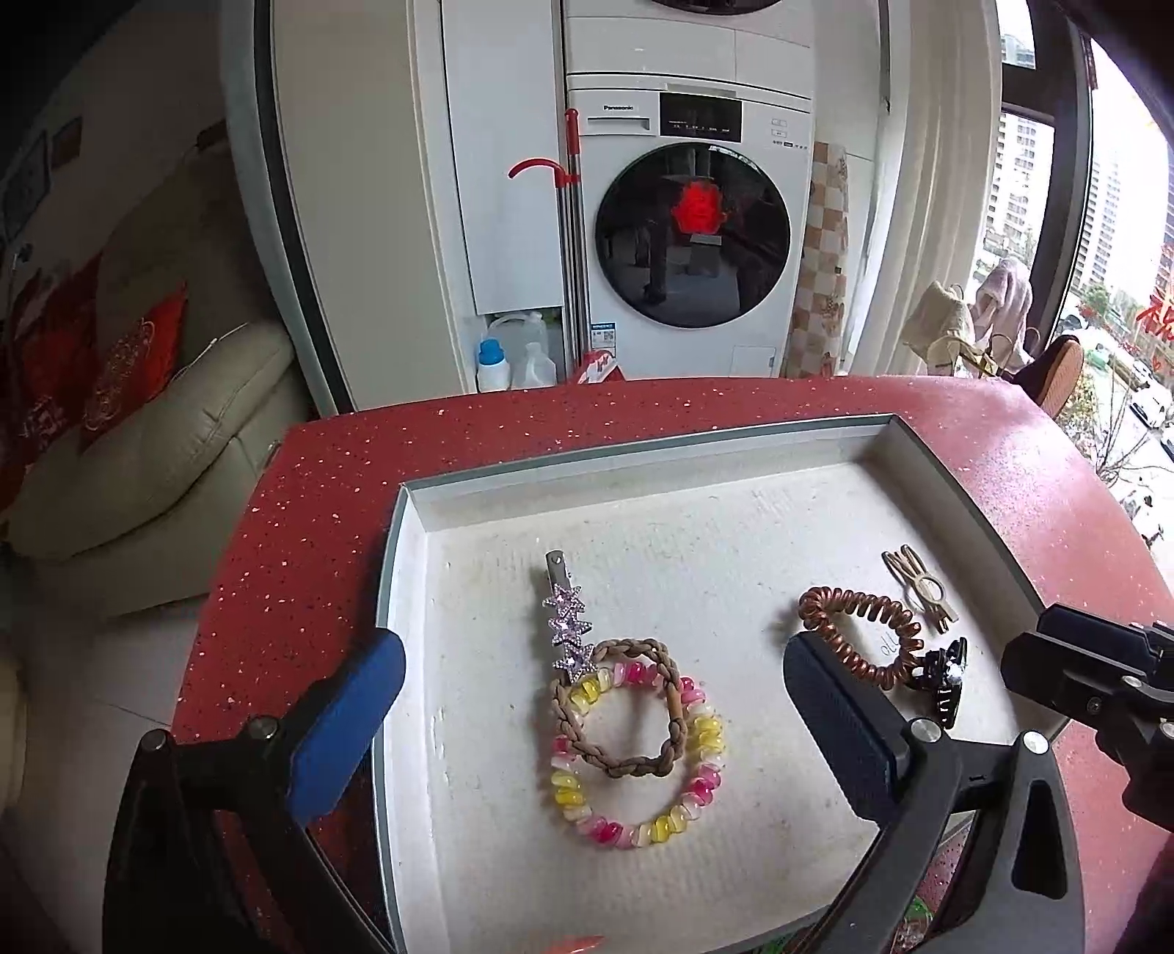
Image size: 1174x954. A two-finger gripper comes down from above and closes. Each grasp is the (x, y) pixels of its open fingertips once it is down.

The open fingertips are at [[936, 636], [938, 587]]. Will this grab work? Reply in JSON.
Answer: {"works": false, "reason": "slips"}

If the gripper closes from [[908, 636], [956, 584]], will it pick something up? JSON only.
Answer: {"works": true}

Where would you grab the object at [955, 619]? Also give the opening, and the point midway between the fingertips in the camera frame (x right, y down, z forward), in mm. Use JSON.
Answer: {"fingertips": [[921, 627], [950, 595]], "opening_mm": 32, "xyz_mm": [172, 55, 173]}

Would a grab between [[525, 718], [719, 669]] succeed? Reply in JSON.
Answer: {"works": true}

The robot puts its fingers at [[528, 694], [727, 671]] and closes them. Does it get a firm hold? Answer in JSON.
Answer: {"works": true}

